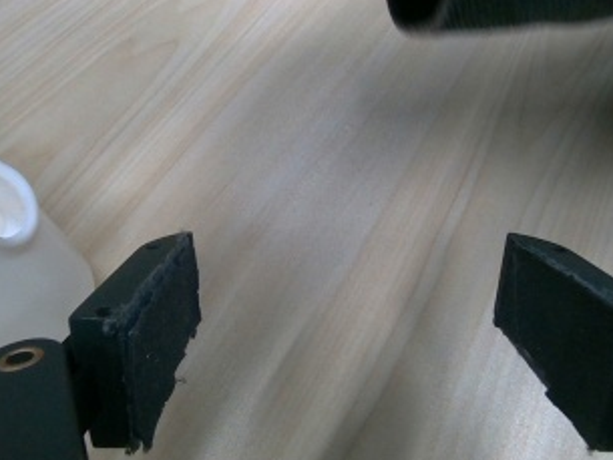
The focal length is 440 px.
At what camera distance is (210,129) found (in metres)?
0.187

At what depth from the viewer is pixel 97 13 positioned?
230 millimetres

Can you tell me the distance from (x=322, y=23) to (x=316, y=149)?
0.080 metres

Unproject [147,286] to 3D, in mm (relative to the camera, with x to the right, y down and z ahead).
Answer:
(-27, 10, 74)

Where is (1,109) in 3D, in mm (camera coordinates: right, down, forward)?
(-141, -56, 199)

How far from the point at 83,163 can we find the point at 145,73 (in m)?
0.055

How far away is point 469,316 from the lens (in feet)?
0.469

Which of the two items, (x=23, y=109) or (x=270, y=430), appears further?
(x=23, y=109)

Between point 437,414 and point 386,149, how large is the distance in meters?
0.101

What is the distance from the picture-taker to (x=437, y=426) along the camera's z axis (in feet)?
0.420

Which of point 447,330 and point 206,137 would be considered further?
point 206,137

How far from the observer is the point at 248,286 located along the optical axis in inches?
5.98

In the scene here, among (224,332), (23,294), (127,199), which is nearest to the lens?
(23,294)

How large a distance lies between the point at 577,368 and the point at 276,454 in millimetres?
86

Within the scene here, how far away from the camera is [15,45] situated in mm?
221

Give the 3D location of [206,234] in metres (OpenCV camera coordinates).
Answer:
(-0.037, 0.002, 0.163)

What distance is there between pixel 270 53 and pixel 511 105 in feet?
0.367

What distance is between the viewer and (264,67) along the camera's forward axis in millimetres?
204

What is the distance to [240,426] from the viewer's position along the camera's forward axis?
0.428 feet

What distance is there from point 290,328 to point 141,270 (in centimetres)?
7.4

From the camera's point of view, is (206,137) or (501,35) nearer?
(206,137)

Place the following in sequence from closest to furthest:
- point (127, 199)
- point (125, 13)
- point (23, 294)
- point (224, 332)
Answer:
point (23, 294)
point (224, 332)
point (127, 199)
point (125, 13)

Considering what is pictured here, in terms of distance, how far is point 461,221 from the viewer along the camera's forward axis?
160mm
